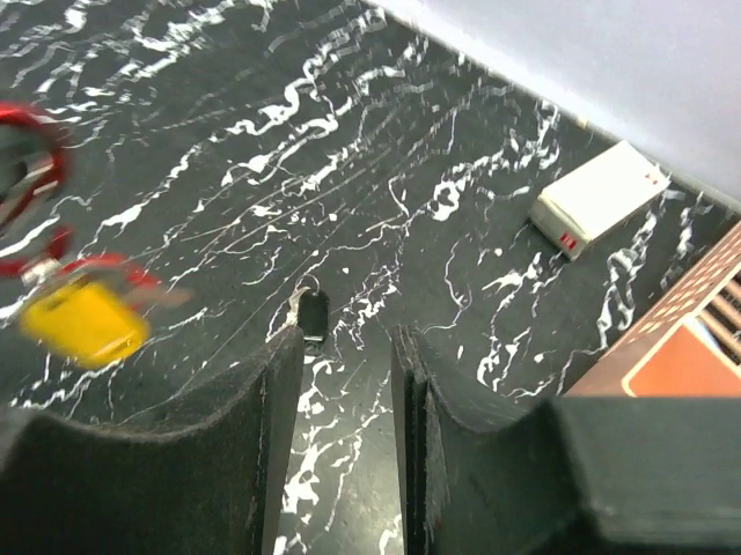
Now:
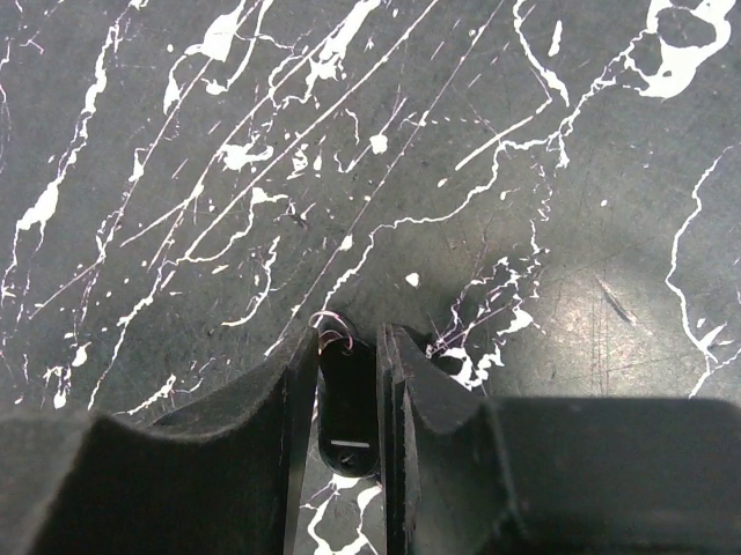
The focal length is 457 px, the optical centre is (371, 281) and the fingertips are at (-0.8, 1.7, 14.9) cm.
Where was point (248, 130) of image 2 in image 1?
[269, 201]
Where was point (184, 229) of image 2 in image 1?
[225, 237]
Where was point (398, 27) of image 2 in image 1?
[343, 178]
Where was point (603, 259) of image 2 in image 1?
[423, 270]
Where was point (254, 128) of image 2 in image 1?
[272, 201]
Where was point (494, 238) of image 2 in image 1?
[381, 258]
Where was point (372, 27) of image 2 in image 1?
[332, 176]
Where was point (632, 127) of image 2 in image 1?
[431, 227]
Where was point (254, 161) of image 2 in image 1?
[270, 214]
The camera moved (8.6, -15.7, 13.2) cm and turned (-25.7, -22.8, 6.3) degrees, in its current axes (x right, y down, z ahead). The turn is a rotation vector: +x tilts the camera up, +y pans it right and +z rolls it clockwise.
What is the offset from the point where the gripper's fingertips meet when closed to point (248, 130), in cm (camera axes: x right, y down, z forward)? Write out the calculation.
Match in image 1: (269, 201)
Lens distortion: small
With the camera's turn undone = (269, 201) rotated by (25.7, 22.8, -6.3) degrees = (432, -41)
Disparity in x = 432 - 248 = 184 px
Pixels from centre = 432 - 371 = 61 px
Depth = (focal length * move right - pixels from centre * move ahead) / disparity = (457 * 8.6 - 61 * 13.2) / 184 = (3930.2 - 805.2) / 184 = 3125 / 184 = 17.0 cm
Right of the camera = (x - centre x) * depth / focal length = (248 - 371) * 17.0 / 457 = -4.6 cm
Down from the camera = (y - centre y) * depth / focal length = (130 - 281) * 17.0 / 457 = -5.6 cm
From the fingertips = (right, down, depth) - fingertips = (-4.6, -5.6, 17.0) - (-0.8, 1.7, 14.9) = (-3.8, -7.3, 2.1) cm
Between the fingers? no
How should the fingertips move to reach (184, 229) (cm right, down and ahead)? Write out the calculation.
Match in image 1: (225, 237)
Lens distortion: small
With the camera's turn undone = (225, 237) rotated by (25.7, 22.8, -6.3) degrees = (390, 19)
Disparity in y = 19 - 229 = -210 px
Pixels from centre = 19 - 281 = -262 px
Depth = (focal length * move down - pixels from centre * move ahead) / disparity = (457 * (-15.7) - (-262) * 13.2) / (-210) = (-7174.9 - (-3458.4)) / (-210) = -3716.5 / (-210) = 17.7 cm
Right of the camera = (x - centre x) * depth / focal length = (184 - 371) * 17.7 / 457 = -7.2 cm
Down from the camera = (y - centre y) * depth / focal length = (229 - 281) * 17.7 / 457 = -2.0 cm
From the fingertips = (right, down, depth) - fingertips = (-7.2, -2.0, 17.7) - (-0.8, 1.7, 14.9) = (-6.4, -3.7, 2.8) cm
Between the fingers? no
